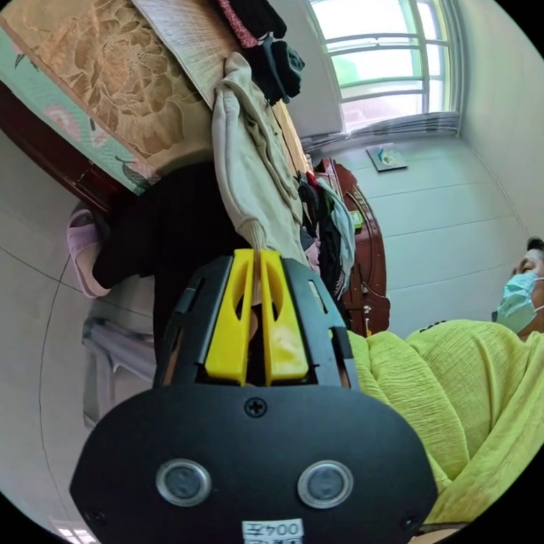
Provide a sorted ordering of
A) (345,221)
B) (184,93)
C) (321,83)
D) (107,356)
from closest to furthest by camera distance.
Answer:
(184,93) < (107,356) < (345,221) < (321,83)

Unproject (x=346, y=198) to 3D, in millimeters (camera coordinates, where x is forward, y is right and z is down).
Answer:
(2651, 1106, -1052)

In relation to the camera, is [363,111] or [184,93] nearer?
[184,93]

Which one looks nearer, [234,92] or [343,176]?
[234,92]

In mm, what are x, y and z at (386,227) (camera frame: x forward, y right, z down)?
(2418, 1576, -574)

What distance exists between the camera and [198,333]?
71mm

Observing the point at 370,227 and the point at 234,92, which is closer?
the point at 234,92

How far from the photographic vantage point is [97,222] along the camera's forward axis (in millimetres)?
526

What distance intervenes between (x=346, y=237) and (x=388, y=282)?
124.9cm

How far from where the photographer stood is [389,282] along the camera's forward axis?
7.124ft

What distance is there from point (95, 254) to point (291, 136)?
6.159 feet

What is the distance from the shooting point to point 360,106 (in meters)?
2.462

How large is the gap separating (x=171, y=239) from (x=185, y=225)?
0.118ft

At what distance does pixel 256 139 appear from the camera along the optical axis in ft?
1.642

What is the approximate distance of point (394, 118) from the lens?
2408 mm

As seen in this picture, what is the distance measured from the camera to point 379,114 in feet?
8.235

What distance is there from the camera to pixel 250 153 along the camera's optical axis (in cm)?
47.0

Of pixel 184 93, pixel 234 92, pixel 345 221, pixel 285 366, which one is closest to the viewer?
pixel 285 366

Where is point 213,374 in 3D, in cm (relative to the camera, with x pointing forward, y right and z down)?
(6.2, -2.0, 3.6)

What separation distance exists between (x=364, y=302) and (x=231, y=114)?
2139 mm

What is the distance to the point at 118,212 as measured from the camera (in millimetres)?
547

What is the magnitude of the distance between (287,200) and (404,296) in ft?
6.710

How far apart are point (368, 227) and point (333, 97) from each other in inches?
84.71
